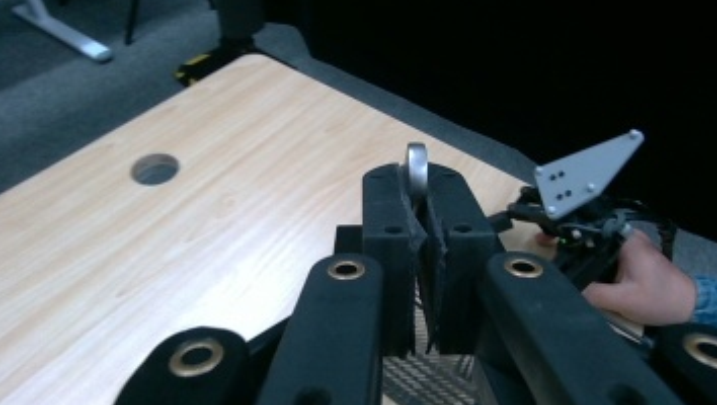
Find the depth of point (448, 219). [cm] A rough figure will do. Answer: Somewhere near 9 centimetres.
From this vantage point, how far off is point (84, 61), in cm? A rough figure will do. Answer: Around 172 centimetres.
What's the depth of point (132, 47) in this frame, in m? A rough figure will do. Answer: 1.80 metres or so.
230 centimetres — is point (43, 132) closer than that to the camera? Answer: Yes
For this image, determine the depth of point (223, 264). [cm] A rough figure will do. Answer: About 42 centimetres from the camera.
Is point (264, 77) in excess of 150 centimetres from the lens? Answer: No
